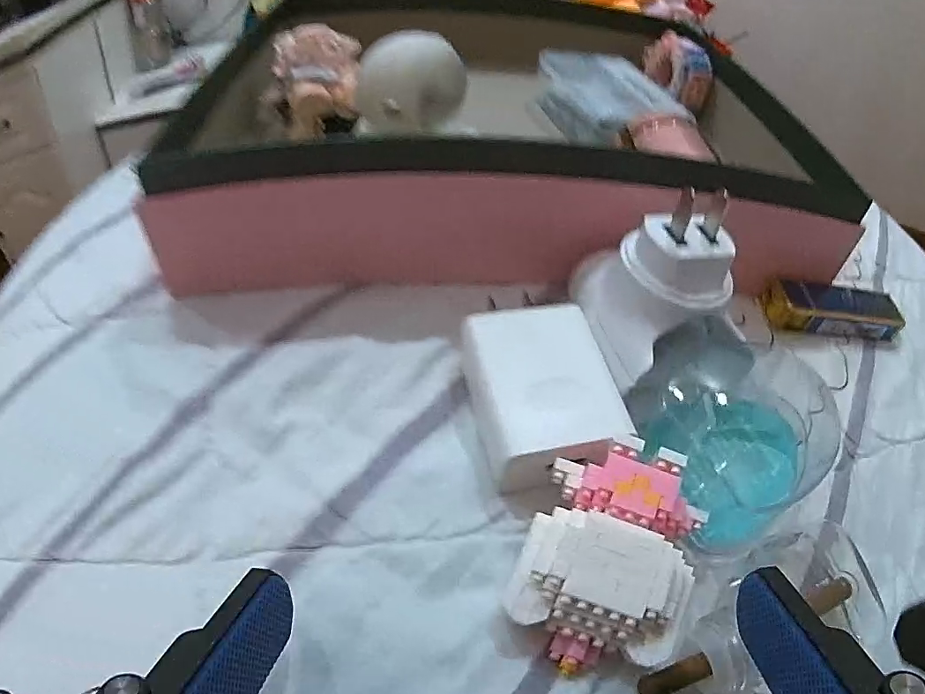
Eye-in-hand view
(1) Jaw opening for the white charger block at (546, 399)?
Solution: Maybe 4.1 cm.
